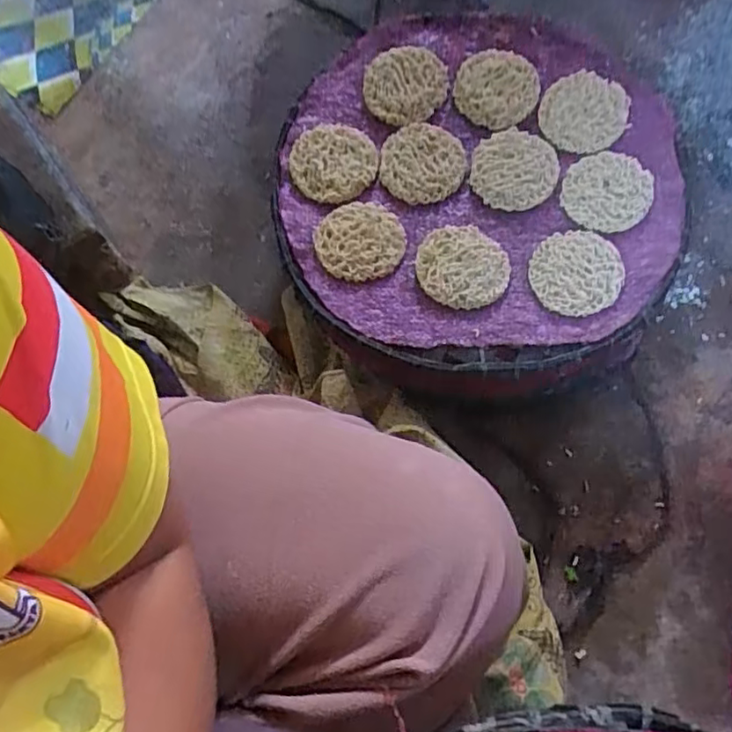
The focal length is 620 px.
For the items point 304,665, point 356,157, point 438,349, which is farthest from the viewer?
point 356,157

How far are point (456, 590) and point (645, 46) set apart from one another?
0.596 metres

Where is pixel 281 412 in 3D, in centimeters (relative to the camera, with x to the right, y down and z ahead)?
(-6.0, 3.3, 43.8)

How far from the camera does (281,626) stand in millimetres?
349

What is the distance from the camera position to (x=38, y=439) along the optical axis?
223 mm

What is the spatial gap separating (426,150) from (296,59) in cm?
18.4

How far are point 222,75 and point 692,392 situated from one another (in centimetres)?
56.7

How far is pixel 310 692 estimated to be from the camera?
34.7 centimetres

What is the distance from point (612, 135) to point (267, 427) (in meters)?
0.392

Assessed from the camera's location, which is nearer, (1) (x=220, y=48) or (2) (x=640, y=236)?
(2) (x=640, y=236)

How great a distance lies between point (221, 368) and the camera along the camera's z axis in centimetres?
55.7

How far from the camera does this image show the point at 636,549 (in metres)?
0.526

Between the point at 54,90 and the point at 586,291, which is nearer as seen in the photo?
the point at 586,291

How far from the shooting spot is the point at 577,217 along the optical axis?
1.756 ft

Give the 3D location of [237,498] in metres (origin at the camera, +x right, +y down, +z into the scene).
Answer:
(-0.079, 0.081, 0.382)

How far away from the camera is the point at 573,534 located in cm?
53.4

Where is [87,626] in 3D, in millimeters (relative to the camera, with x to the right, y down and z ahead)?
(-106, 99, 236)

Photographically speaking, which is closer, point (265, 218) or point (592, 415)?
point (592, 415)

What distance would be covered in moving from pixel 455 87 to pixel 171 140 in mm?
300

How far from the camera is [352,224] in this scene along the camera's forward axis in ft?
1.756

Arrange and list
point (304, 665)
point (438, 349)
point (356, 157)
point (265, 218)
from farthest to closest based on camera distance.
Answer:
point (265, 218), point (356, 157), point (438, 349), point (304, 665)

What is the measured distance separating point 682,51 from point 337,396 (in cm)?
52.2

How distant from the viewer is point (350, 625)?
13.46 inches
